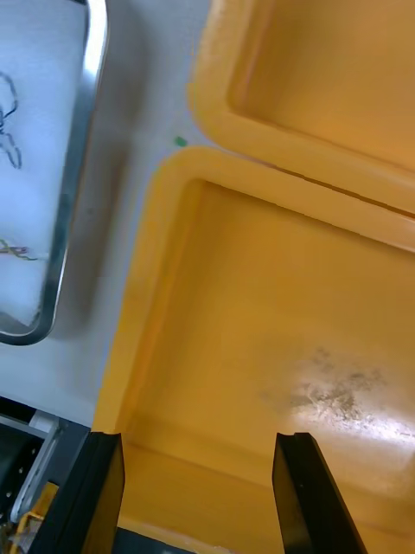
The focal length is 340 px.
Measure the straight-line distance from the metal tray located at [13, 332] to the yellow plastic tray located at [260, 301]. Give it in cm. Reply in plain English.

Approximately 19.1 centimetres.

